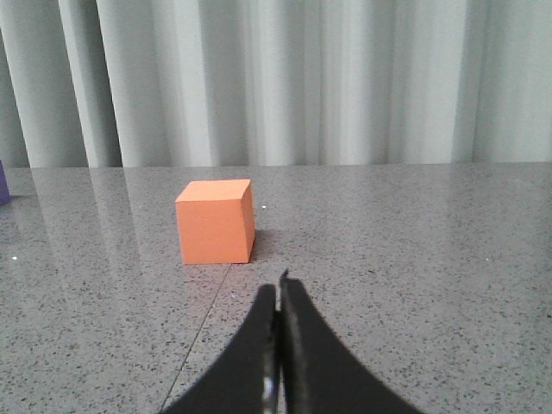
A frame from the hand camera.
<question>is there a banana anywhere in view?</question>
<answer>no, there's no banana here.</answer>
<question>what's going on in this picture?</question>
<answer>an orange block sits on a speckled grey surface in front of a pale, rippled backdrop, with a dark gripper tip poking in from the bottom and a bit of something purple at the left edge.</answer>
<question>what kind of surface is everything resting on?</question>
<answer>a speckled grey countertop or tabletop</answer>
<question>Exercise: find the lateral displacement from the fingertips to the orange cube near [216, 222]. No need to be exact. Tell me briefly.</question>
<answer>Just about 54 millimeters left.</answer>
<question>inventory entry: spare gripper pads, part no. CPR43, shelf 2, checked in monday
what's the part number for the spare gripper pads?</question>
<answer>CPR43</answer>
